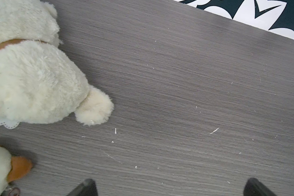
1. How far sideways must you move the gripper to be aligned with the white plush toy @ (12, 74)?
Left: 178 mm
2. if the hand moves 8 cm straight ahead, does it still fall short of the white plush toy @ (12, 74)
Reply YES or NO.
YES
